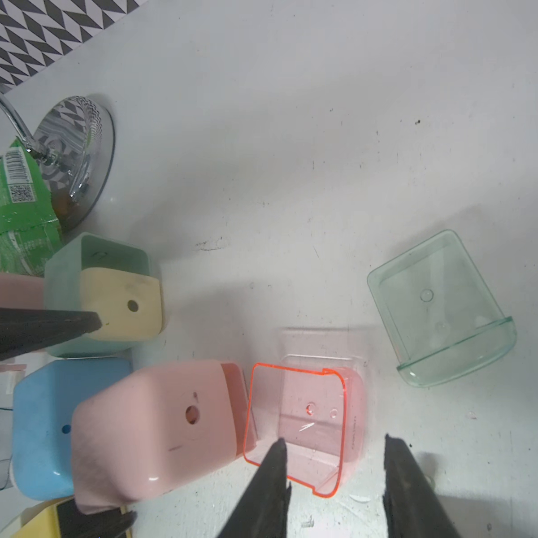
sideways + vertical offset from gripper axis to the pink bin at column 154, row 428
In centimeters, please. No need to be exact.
left 8 cm / down 3 cm
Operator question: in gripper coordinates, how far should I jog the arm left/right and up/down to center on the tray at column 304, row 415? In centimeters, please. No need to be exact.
left 1 cm / down 6 cm
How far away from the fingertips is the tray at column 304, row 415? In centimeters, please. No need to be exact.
9 cm
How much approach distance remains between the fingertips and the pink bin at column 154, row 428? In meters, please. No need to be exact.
0.03 m
